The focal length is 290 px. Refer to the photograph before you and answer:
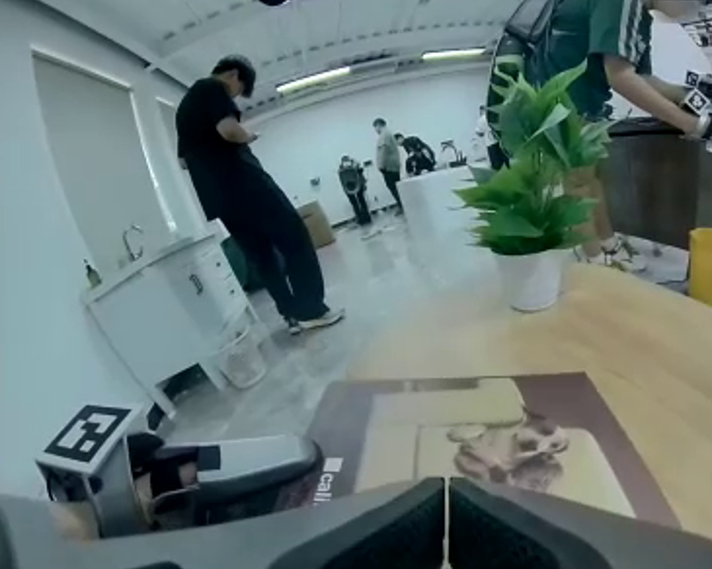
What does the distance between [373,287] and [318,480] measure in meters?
2.074

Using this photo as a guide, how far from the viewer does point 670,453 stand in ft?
0.397

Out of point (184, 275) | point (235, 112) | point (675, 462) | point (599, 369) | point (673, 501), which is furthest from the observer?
point (184, 275)

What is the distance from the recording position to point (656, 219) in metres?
0.968

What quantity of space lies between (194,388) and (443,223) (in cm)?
277.2

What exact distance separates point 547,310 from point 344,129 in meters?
6.125

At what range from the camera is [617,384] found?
206mm

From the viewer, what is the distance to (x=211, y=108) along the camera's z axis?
1.411 m

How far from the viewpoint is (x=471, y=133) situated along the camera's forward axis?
5.513 meters

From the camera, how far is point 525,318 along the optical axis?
0.375 m

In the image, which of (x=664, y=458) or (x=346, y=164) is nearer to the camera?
(x=664, y=458)

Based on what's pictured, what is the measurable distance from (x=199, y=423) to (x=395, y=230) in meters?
3.172

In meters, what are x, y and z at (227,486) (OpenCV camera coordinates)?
(-0.082, 0.112, 0.150)

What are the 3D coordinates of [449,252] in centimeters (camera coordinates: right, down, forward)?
(75.6, -28.0, 235.7)

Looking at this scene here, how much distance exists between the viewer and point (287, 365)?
163.8cm

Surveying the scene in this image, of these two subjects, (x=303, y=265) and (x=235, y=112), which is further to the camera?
(x=303, y=265)

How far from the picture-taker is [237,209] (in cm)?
160.0

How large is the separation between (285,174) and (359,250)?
128.65 inches

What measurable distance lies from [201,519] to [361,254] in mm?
3282

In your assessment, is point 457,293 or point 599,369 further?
point 457,293

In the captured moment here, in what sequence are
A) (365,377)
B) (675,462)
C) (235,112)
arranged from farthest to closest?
(235,112), (365,377), (675,462)

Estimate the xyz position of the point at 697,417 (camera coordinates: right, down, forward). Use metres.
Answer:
(0.290, 0.110, 0.127)

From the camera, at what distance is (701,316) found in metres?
0.213
